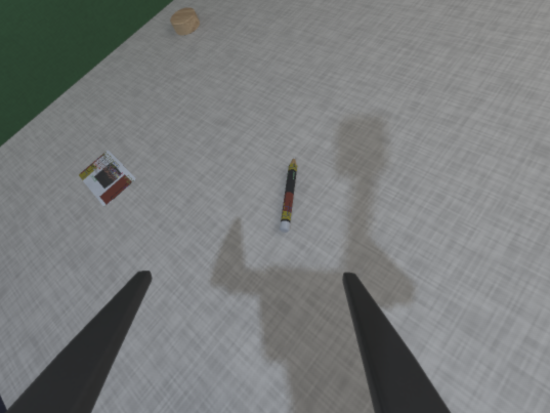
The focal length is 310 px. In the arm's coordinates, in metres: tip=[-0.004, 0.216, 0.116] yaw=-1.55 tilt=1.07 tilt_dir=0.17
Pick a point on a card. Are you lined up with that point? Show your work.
Card: at (107, 177)
Where the gripper would land, going straight down: (299, 321)
Offset right in the image ≈ -0.263 m
Offset up in the image ≈ 0.196 m
Image right, in the arm's axes = (cos(yaw), sin(yaw)) = (cos(-1.55), sin(-1.55)) = (0.021, -1.000)
Image up, in the arm's axes = (-sin(yaw), cos(yaw)) = (1.000, 0.021)
Move = offset right × image right + offset up × image up = -0.263 × (0.021, -1.000) + 0.196 × (1.000, 0.021) = (0.190, 0.267) m
New position = tip + move = (-0.004, 0.216) + (0.190, 0.267) = (0.186, 0.483) m
Distance to move = √(0.190² + 0.267²) = 0.328 m
Lined up (within 0.02 m)? 0.328 ≥ 0.02, so no
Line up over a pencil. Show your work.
Pencil: at (288, 197)
Where the gripper would land, going straight down: (299, 321)
Offset right in the image ≈ -0.007 m
Offset up in the image ≈ 0.126 m
Image right, in the arm's axes = (cos(yaw), sin(yaw)) = (cos(-1.55), sin(-1.55)) = (0.021, -1.000)
Image up, in the arm's axes = (-sin(yaw), cos(yaw)) = (1.000, 0.021)
Move = offset right × image right + offset up × image up = -0.007 × (0.021, -1.000) + 0.126 × (1.000, 0.021) = (0.126, 0.010) m
New position = tip + move = (-0.004, 0.216) + (0.126, 0.010) = (0.122, 0.226) m
Distance to move = √(0.126² + 0.010²) = 0.126 m
Already lined up (within 0.02 m)? 0.126 ≥ 0.02, so no
